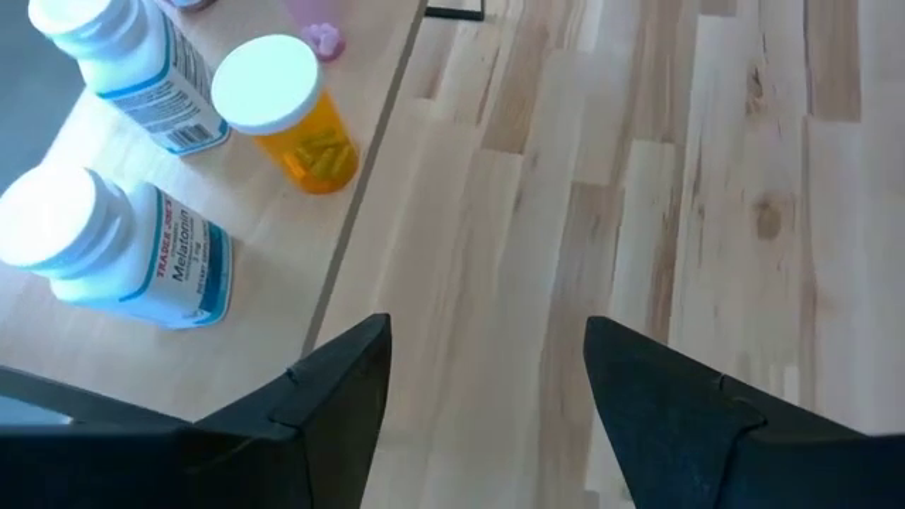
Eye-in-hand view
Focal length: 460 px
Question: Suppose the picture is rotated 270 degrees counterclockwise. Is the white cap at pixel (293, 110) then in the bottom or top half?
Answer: top

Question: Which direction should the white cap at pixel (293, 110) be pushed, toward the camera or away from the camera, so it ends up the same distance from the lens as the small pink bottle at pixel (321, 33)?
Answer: away from the camera

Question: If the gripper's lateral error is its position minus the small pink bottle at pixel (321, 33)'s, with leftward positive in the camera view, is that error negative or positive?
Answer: negative

